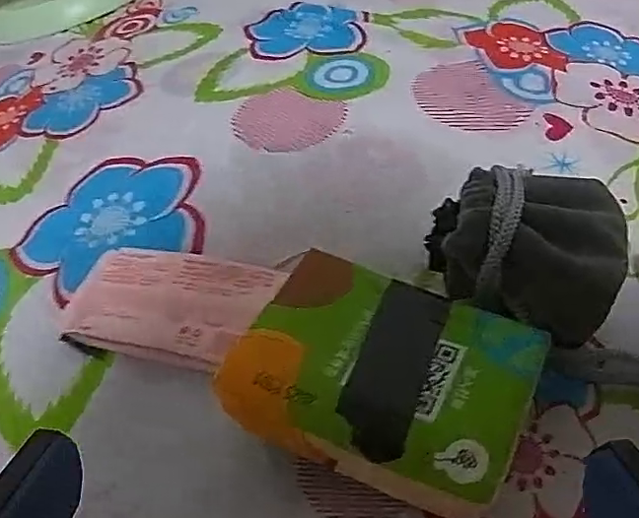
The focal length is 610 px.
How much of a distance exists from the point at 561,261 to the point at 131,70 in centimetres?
27.6

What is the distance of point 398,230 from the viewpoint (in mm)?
215

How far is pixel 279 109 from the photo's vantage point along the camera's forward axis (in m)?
0.28

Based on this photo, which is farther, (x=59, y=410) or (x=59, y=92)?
(x=59, y=92)

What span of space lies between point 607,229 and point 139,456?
0.15 m

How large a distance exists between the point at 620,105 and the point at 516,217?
14.6 centimetres

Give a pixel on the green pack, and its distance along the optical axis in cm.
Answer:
[392,383], 13.9 cm

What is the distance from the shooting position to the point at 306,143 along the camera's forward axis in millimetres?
258

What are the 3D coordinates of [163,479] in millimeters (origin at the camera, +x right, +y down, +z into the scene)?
(-44, 61, 157)

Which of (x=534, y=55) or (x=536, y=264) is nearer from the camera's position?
(x=536, y=264)

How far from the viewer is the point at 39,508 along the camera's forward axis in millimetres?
90

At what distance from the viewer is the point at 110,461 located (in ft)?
0.53

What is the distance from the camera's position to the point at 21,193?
26.1 centimetres

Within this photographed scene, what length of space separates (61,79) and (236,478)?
11.42 inches

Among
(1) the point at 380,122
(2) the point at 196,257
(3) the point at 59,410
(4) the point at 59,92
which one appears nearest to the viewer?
(3) the point at 59,410

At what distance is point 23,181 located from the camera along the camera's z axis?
26.7 cm

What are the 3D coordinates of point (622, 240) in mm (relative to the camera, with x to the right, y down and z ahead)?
(89, -5, 162)

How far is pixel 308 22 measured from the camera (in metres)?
0.35
